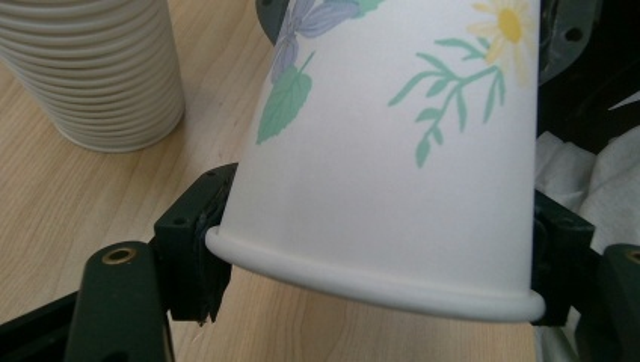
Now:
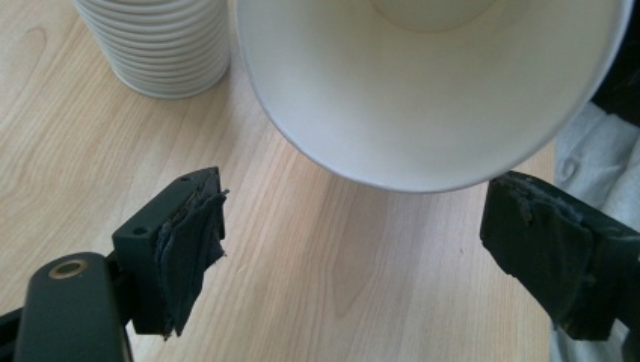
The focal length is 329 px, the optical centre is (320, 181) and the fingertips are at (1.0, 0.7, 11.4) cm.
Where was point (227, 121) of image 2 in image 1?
[181, 173]
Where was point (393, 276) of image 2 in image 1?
[366, 332]
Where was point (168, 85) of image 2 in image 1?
[115, 138]
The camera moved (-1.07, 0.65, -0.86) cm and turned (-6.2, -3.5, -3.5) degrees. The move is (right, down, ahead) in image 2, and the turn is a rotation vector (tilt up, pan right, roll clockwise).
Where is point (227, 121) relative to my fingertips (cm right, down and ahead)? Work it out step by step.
In image 1: (181, 173)
Lens distortion: small
Without the rotation = (181, 173) rotated by (6.2, 3.5, 3.5) degrees = (205, 130)
Shift in x = 205 - 227 = -22 px
Pixels from centre = 205 - 320 = -115 px
Depth = (focal length × move right - pixels from centre × move ahead) / shift = (329 × (-1.07) - (-115) × (-0.86)) / (-22) = (-352.03 - 98.9) / (-22) = -450.93 / (-22) = 20.5 cm
Right of the camera = (x - centre x) × depth / focal length = (227 - 320) × 20.5 / 329 = -5.8 cm
Down from the camera = (y - centre y) × depth / focal length = (121 - 181) × 20.5 / 329 = -3.7 cm
Offset = (right, down, depth) - fingertips = (-5.8, -3.7, 20.5) - (1.0, 0.7, 11.4) = (-6.8, -4.4, 9.1) cm
Is that point where the fingertips would close? no
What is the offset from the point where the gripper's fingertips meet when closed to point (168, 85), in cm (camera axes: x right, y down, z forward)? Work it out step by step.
In image 1: (115, 138)
Lens distortion: small
Without the rotation = (115, 138) rotated by (6.2, 3.5, 3.5) degrees = (142, 92)
Shift in x = 142 - 168 = -26 px
Pixels from centre = 142 - 320 = -178 px
Depth = (focal length × move right - pixels from centre × move ahead) / shift = (329 × (-1.07) - (-178) × (-0.86)) / (-26) = (-352.03 - 153.08) / (-26) = -505.11 / (-26) = 19.4 cm
Right of the camera = (x - centre x) × depth / focal length = (168 - 320) × 19.4 / 329 = -9.0 cm
Down from the camera = (y - centre y) × depth / focal length = (85 - 181) × 19.4 / 329 = -5.7 cm
Offset = (right, down, depth) - fingertips = (-9.0, -5.7, 19.4) - (1.0, 0.7, 11.4) = (-10.0, -6.4, 8.0) cm
Is that point where the fingertips would close? no
